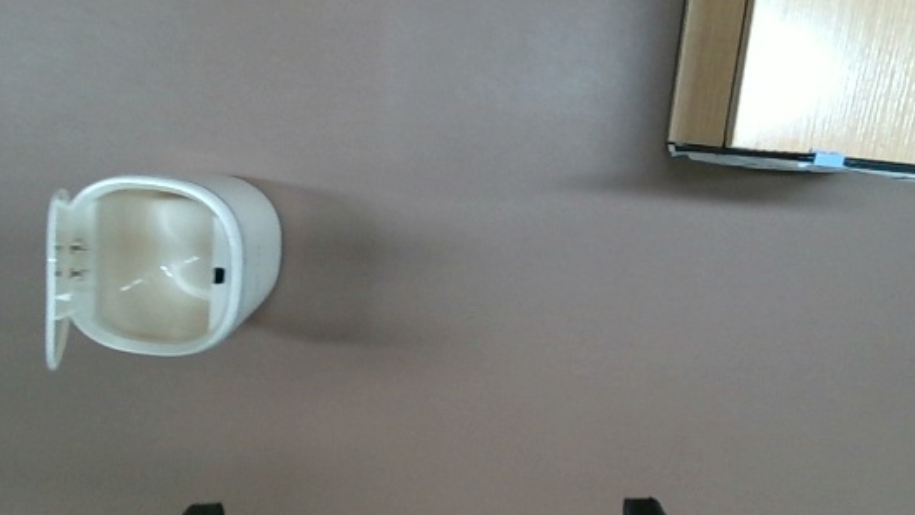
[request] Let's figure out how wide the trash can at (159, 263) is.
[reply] 16.9 cm
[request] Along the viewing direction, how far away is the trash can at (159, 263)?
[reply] 57.8 cm
